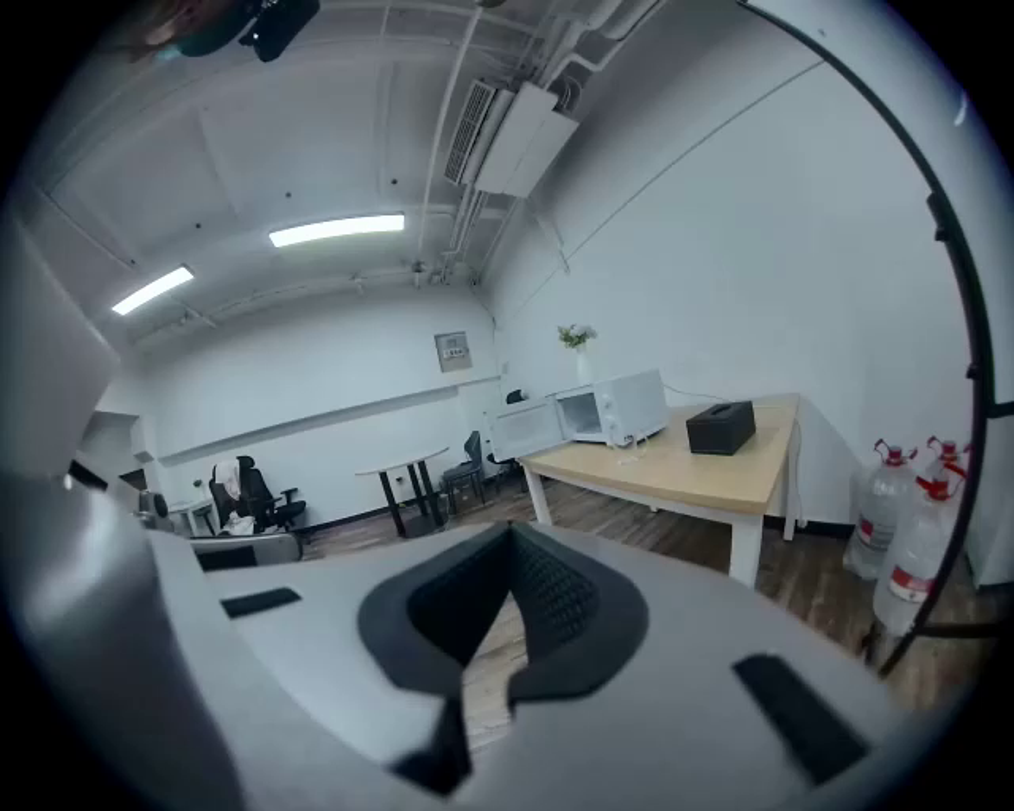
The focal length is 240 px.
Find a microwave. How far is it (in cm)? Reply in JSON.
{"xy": [625, 409], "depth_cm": 79.4}
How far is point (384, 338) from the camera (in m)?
2.98
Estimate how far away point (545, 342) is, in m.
2.50
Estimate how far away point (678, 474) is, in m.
0.49
